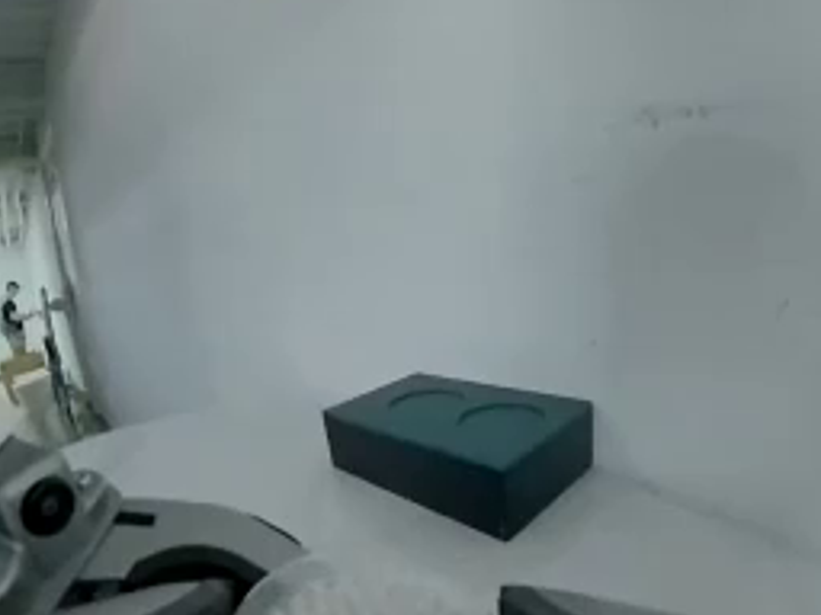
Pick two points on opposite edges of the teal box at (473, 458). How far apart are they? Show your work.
Real size ≈ 26.1 cm
Edges: (325, 434), (581, 476)
Apparent size = √((581 − 325)² + (476 − 434)²) = 259 px
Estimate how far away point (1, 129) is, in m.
2.984
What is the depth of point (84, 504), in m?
0.135
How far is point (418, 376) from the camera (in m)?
0.581
